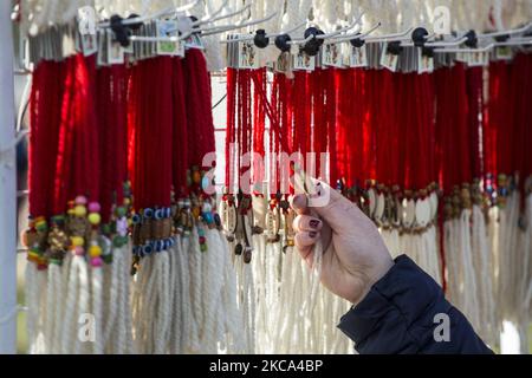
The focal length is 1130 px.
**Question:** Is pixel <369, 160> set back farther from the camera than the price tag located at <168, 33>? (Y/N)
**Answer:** Y

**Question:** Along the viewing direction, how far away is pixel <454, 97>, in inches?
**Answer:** About 57.4 in.

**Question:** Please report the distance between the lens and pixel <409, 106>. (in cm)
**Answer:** The depth is 141.2 cm.

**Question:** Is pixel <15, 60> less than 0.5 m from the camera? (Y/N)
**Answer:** N

